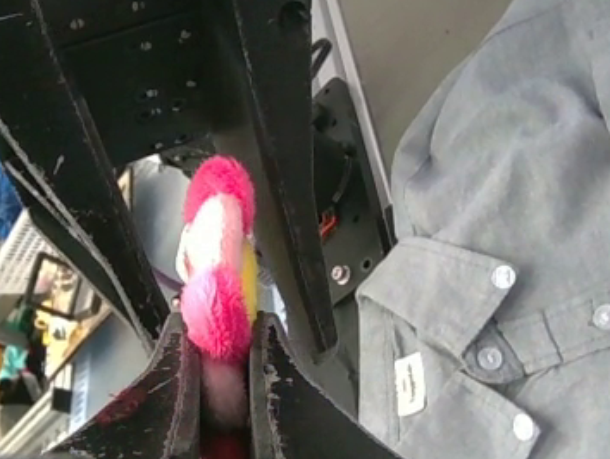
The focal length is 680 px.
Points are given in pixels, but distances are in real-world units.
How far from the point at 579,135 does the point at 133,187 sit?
0.618m

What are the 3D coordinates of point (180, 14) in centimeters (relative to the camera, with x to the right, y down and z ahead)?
(-3.0, -5.1, 15.9)

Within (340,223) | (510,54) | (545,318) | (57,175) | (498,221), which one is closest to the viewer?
(57,175)

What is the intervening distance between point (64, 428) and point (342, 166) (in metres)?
0.504

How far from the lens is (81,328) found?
2.539 ft

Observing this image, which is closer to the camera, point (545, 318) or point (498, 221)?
point (545, 318)

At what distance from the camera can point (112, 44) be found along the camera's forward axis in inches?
6.21

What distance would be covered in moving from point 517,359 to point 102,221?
0.822 feet

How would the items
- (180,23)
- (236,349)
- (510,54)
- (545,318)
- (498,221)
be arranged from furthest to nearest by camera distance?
(510,54) → (498,221) → (545,318) → (180,23) → (236,349)

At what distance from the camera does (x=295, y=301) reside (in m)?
0.171

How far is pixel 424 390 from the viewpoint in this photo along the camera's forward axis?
367 millimetres

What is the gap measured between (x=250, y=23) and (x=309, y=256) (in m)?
0.055

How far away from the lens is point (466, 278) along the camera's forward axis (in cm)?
36.0

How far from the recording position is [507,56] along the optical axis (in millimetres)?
397

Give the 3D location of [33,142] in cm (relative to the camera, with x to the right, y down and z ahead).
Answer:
(-5.6, -1.8, 13.4)

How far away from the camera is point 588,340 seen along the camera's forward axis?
31.5cm

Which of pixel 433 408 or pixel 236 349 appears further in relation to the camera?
pixel 433 408

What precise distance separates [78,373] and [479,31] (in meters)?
0.605

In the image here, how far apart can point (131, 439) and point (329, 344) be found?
9.4cm

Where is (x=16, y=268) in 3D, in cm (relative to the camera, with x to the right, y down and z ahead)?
(-40.9, 5.5, 92.5)

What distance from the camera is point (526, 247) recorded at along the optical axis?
35.4cm

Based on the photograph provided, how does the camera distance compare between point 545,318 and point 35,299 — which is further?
point 35,299

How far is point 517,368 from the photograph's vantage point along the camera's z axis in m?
0.335
